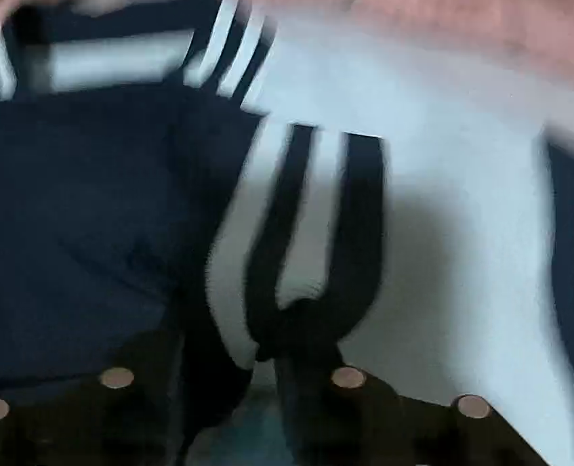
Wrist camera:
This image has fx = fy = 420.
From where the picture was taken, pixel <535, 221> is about 0.150 meters away.
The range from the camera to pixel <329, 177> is 0.153 meters.
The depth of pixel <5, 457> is 0.054 meters.
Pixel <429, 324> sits 0.133 meters from the camera.
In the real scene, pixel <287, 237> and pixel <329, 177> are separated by 0.029 meters, point to point.
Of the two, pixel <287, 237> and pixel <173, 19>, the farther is pixel <173, 19>.
